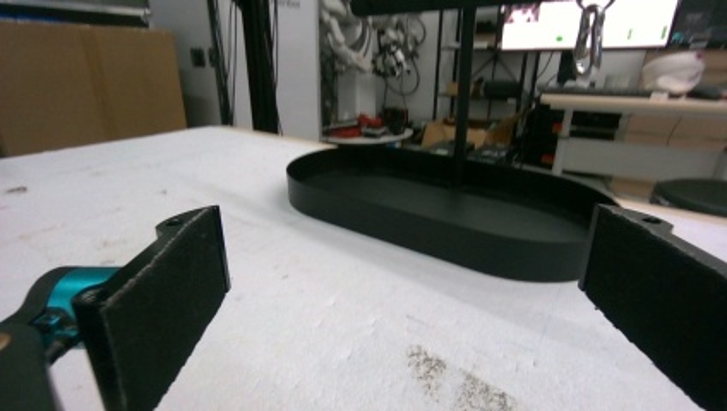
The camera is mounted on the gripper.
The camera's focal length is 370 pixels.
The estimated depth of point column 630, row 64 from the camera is 1625 millimeters.
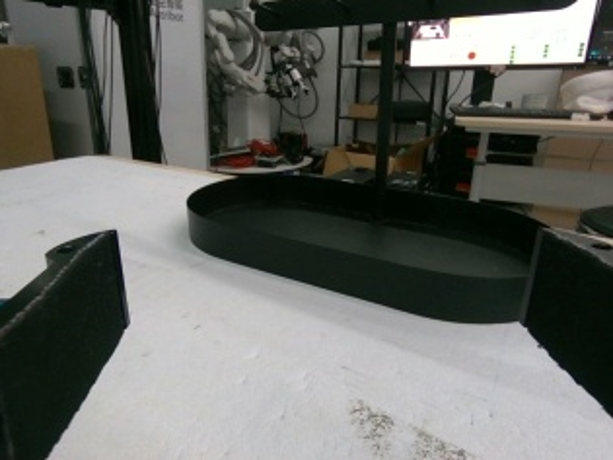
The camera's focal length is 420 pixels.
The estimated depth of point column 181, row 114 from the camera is 2622 millimeters.
